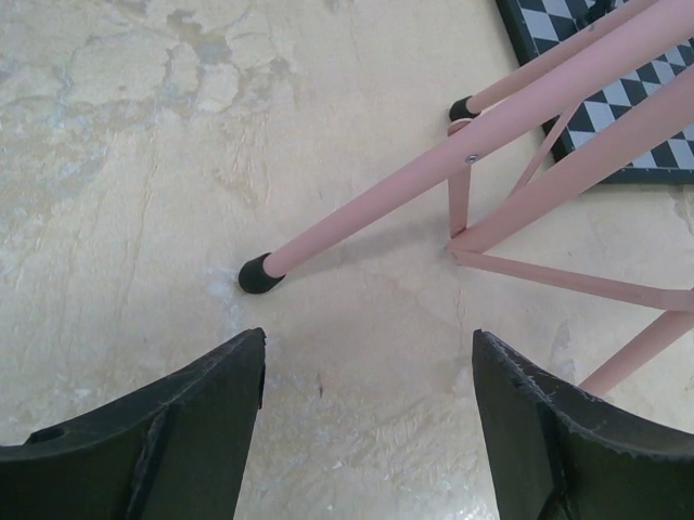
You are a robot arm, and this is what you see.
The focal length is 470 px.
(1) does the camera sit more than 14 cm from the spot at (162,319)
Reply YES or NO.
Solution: YES
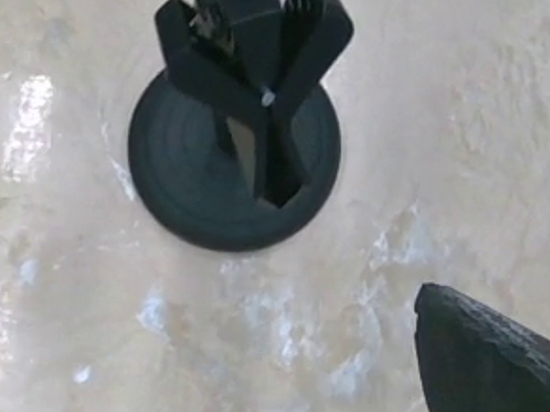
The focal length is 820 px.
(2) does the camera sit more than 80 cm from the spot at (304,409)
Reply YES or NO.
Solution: NO
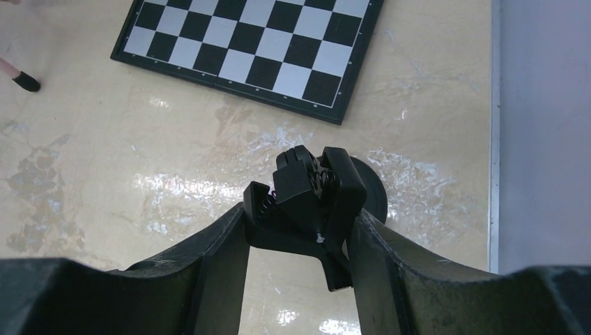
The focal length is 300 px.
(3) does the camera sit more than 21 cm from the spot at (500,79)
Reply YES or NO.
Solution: YES
